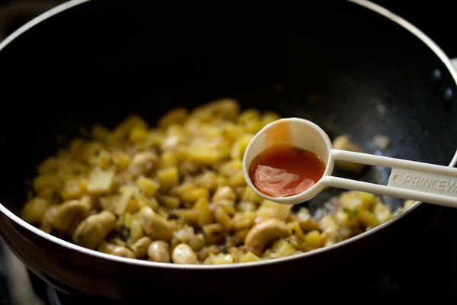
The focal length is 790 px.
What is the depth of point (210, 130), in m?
0.43
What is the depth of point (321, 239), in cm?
36.9
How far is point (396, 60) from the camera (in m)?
0.41
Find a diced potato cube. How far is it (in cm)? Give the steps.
Pixel: (100, 181)
Edges: (88, 191), (113, 168)
Size in pixels = sqrt((113 - 88)^2 + (191 - 168)^2) = 34 px
True size: about 1.7 cm
Depth = focal length * true size / size in pixels = 790 * 1.7 / 34 = 39.5 cm
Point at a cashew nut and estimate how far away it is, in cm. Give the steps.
Pixel: (94, 229)
Edges: (75, 243), (113, 214)
Size in pixels = sqrt((113 - 75)^2 + (243 - 214)^2) = 48 px
True size: about 2.2 cm
Depth = focal length * true size / size in pixels = 790 * 2.2 / 48 = 36.2 cm
